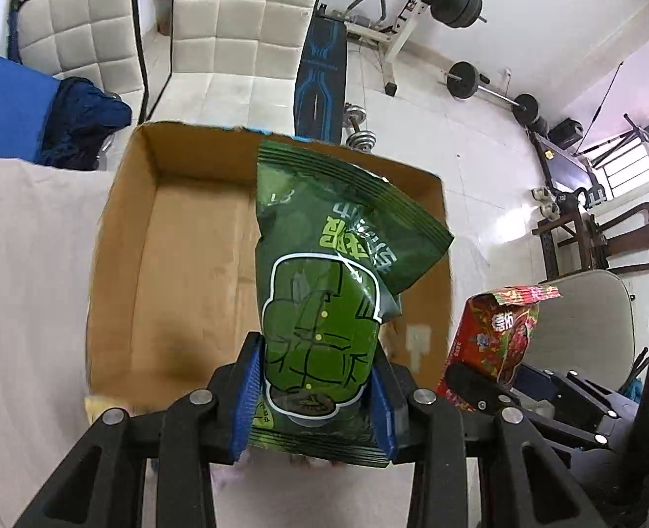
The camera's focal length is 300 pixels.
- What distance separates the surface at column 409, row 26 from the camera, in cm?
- 125.7 centimetres
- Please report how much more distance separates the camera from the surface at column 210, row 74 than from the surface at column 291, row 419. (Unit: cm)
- 62.3 centimetres
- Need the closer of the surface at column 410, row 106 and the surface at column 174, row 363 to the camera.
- the surface at column 174, row 363
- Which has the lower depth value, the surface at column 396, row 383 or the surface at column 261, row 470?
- the surface at column 396, row 383
